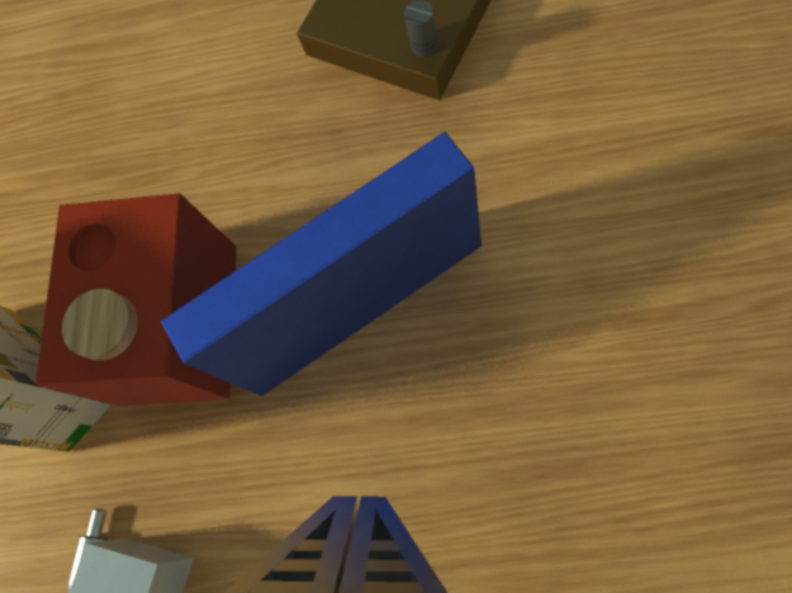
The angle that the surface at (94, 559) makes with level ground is 0 deg.
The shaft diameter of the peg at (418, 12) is 12 millimeters.
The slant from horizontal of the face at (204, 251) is 90 deg.
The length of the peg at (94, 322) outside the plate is 6 millimeters.
